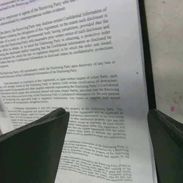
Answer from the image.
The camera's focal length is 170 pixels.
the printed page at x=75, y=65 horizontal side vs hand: Left
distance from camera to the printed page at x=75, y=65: 17.7 centimetres
